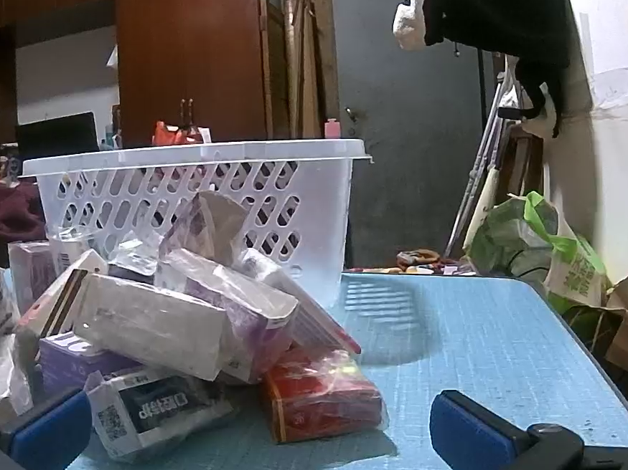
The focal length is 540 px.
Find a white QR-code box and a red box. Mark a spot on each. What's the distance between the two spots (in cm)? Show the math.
White QR-code box: pixel (155, 412), depth ≈ 20.9 cm
Red box: pixel (320, 397), depth ≈ 22.4 cm
Offset across the image ≈ 6.8 cm
Depth offset = 22.4 − 20.9 = 1.5 cm
Straight-line distance = √(offset across the image² + depth offset²) = √(6.8² + 1.5²) = 7.0 cm
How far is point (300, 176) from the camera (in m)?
0.38
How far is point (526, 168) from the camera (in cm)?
154.9
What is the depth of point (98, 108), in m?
3.25
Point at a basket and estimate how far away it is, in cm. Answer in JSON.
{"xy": [311, 208], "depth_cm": 38.5}
